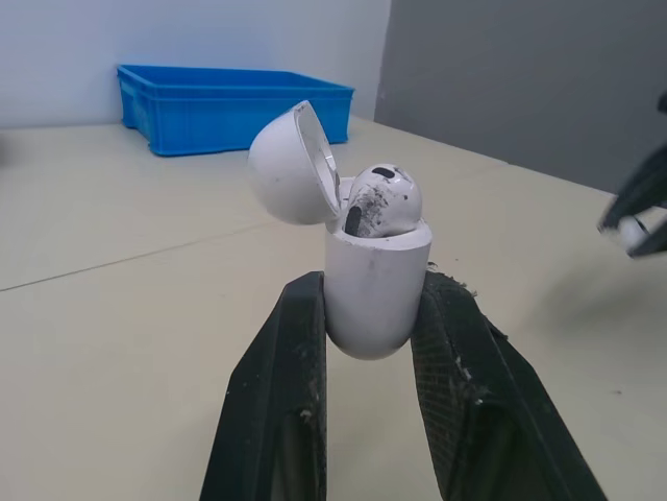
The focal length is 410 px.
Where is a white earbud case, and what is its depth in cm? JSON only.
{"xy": [374, 283], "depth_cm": 7.3}
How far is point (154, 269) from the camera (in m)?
0.272
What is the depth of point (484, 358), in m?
0.064
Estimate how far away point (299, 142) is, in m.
0.069
